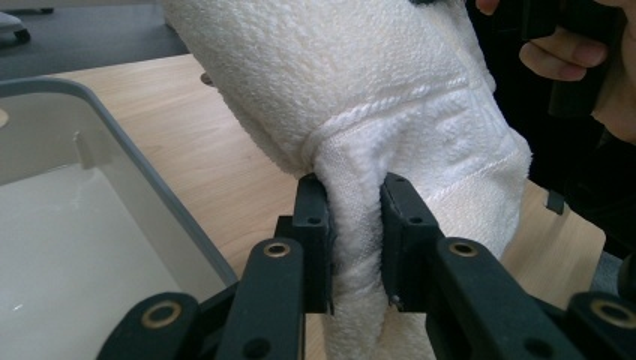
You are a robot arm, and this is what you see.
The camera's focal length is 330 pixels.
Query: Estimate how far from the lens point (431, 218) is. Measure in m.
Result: About 0.078m
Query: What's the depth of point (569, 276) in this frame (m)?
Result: About 0.342m
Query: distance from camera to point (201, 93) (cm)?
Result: About 44.5cm
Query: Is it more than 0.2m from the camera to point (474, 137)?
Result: No
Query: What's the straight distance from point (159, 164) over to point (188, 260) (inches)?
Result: About 6.6in
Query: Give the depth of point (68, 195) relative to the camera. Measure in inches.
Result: About 11.2in
